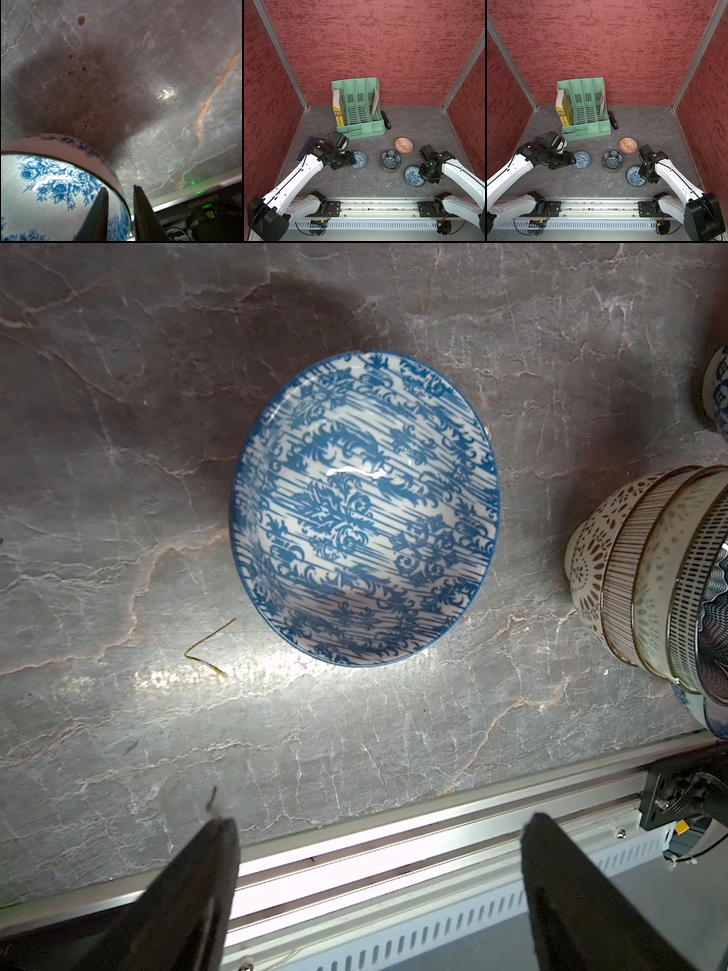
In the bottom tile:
How far past the fingertips, in the pointing direction, is the scroll-patterned blue bowl near (366,507)? 0.15 meters
Please tell me how far I should go up or down in the gripper's own frame to center on the scroll-patterned blue bowl near (366,507). 0.03 meters up
